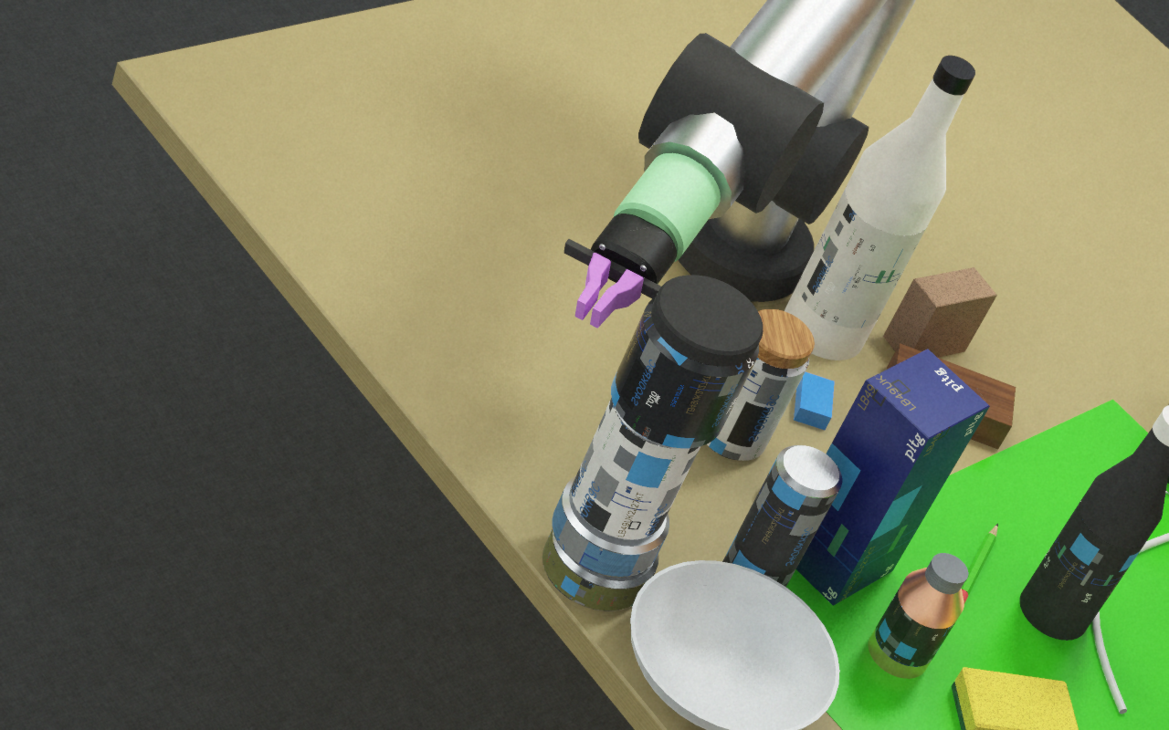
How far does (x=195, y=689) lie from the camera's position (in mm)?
2624

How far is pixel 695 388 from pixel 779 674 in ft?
0.930

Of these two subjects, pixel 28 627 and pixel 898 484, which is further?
pixel 28 627

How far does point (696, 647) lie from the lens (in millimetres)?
2006

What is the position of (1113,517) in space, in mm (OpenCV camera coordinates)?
(410, 118, 2051)

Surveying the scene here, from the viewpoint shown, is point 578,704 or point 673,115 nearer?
point 673,115

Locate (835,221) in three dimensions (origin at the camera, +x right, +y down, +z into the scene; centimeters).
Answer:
(21.2, -12.2, 223.8)

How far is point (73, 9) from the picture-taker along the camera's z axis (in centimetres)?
332.0

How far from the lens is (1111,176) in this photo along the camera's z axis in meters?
2.644

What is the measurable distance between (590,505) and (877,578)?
0.291m

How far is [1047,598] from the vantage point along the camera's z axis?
83.60 inches

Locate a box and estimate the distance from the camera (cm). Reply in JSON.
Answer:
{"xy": [941, 312], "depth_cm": 229.5}

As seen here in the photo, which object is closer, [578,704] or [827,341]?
[827,341]

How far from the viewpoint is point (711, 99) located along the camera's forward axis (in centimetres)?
197.5

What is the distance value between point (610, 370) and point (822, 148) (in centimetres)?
25.9

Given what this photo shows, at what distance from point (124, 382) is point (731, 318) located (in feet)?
3.941

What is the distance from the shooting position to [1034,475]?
2278 mm

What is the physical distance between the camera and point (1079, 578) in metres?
2.096
